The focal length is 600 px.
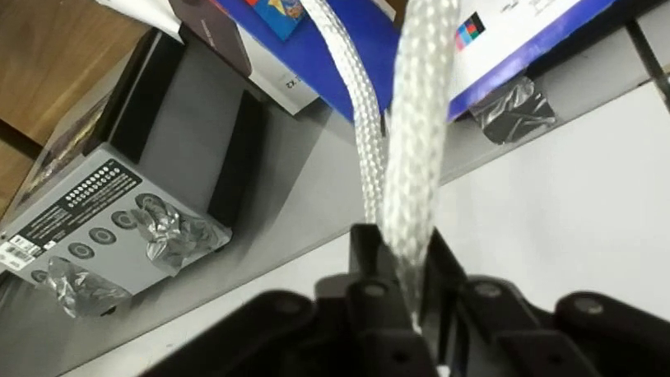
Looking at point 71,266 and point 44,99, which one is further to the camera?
point 44,99

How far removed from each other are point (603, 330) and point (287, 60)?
27.5cm

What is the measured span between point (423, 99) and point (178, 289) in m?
0.513

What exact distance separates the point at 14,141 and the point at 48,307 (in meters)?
0.257

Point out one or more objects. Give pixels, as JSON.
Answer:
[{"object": "rope", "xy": [429, 6]}]

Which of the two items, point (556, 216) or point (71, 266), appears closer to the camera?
point (556, 216)

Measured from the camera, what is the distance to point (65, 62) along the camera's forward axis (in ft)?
2.169

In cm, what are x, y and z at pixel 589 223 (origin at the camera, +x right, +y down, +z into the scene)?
(13.5, 1.9, 33.3)

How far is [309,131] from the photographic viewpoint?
604 mm

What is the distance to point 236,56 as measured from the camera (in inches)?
22.52

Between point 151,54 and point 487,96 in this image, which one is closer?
point 487,96

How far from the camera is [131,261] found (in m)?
0.563

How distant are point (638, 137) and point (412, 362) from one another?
0.968ft

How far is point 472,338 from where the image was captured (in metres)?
0.120

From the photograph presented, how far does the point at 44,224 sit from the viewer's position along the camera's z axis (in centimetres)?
53.0

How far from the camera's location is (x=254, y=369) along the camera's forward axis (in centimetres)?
10.3

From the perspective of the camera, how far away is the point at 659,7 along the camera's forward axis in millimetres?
383

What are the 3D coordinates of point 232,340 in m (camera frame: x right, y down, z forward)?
(-0.019, 0.027, 0.108)
